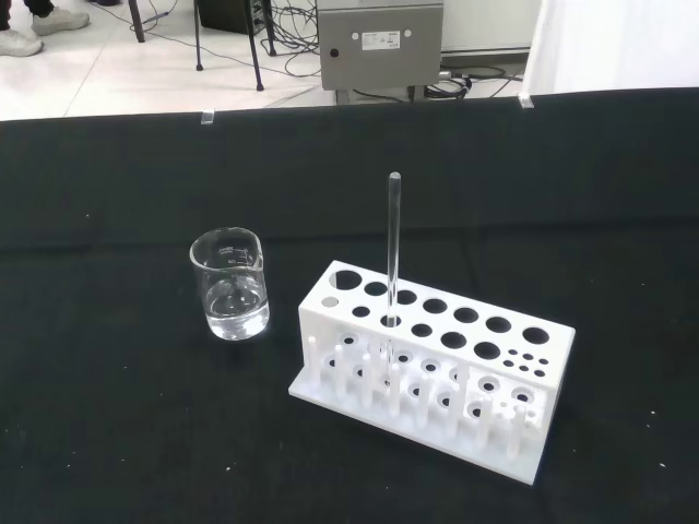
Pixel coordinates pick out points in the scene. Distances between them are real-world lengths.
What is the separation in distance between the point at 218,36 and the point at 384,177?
8.502 feet

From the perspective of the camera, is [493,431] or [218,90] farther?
[218,90]

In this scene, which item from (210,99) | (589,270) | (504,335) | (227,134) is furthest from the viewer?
(210,99)

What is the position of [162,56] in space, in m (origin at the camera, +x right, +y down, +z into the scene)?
(-0.866, -0.943, 3.056)

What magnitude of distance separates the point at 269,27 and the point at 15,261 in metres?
2.52

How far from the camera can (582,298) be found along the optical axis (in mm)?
716

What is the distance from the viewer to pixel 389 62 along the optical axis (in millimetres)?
2471

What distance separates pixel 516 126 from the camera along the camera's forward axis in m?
1.00

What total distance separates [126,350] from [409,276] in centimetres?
31.0

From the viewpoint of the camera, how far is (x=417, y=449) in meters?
0.58

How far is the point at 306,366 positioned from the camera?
622mm

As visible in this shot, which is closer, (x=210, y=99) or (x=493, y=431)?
(x=493, y=431)

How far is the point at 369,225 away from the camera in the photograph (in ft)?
2.71

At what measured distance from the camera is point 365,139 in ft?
3.23

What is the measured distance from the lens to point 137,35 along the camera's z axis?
318.7 centimetres

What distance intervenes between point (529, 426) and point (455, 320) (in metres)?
0.10

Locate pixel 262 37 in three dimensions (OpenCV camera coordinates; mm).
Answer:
(-426, -1070, 3176)
